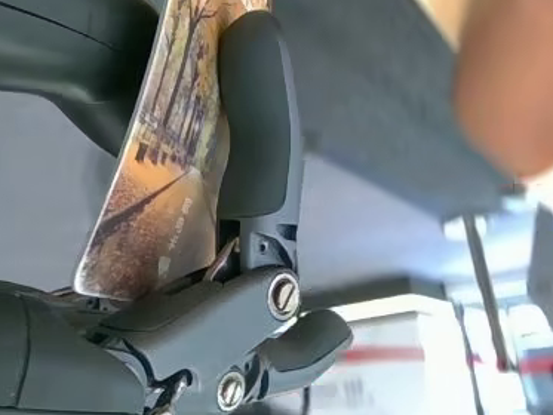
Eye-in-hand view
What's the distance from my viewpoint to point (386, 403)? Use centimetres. roughly 523.7 centimetres
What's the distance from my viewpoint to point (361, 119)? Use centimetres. roughly 247.1 centimetres
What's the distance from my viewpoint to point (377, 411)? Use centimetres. roughly 523.6 centimetres
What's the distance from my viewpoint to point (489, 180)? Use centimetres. roughly 340.1 centimetres
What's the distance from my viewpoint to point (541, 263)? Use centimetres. roughly 359.2 centimetres
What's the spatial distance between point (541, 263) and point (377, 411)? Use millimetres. roughly 2195 millimetres
